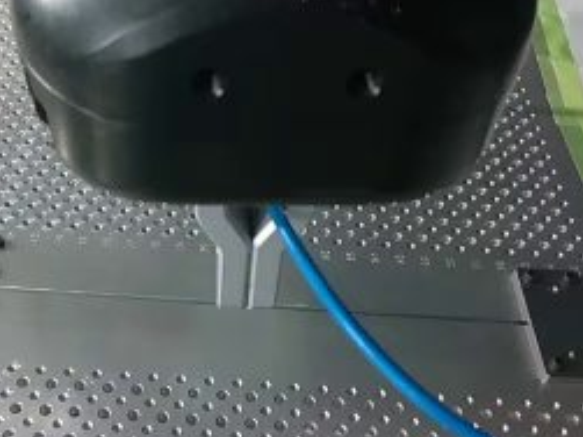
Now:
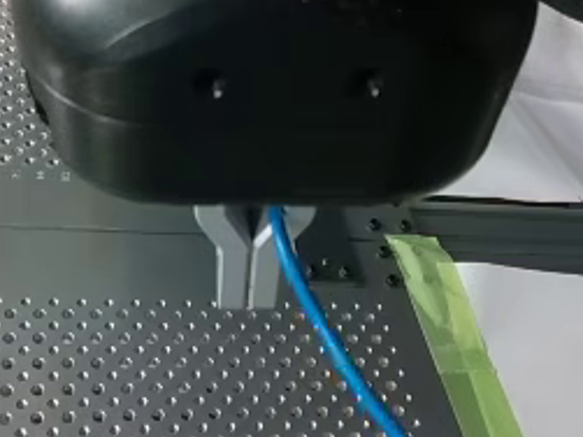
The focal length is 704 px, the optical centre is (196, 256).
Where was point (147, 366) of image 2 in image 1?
out of view
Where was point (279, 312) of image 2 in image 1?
[519, 411]
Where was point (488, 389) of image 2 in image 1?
out of view
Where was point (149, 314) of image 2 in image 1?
[368, 405]
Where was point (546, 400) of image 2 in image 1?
out of view
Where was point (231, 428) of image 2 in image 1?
out of view
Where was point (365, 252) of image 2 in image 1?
out of view
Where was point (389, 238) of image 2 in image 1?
out of view
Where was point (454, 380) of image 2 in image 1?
out of view
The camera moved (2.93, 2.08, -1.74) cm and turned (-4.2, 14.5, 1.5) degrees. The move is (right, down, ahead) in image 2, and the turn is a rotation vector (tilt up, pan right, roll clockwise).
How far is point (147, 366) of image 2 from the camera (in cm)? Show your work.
In image 1: out of view, so can't triangulate
Estimated depth: about 49.9 cm
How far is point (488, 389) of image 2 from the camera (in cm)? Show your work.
In image 1: out of view, so can't triangulate
Estimated depth: about 55.0 cm
